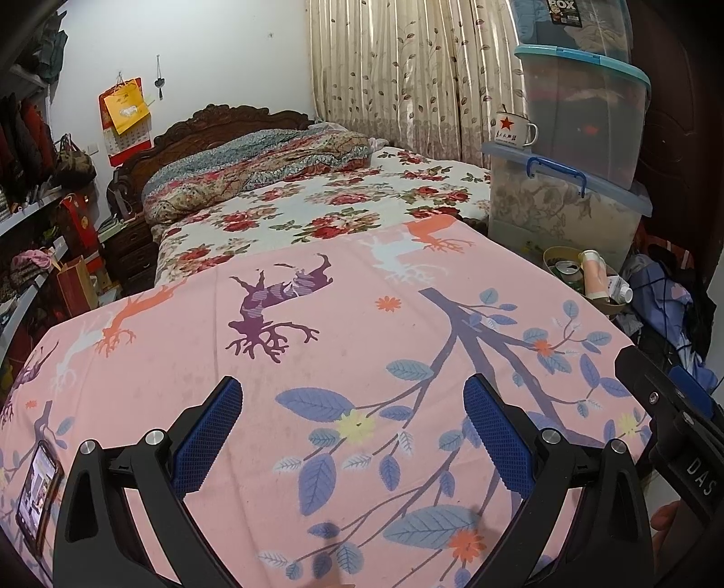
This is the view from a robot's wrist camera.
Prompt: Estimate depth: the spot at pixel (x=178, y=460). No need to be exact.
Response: 6 centimeters

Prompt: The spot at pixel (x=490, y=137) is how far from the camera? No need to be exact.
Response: 110 centimeters

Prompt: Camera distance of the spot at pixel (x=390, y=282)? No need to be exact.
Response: 40 centimeters

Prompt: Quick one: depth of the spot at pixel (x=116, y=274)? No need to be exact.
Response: 140 centimeters

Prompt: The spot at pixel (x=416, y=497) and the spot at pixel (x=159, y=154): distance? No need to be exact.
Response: 243 centimeters

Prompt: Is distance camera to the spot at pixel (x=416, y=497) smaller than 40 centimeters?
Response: yes

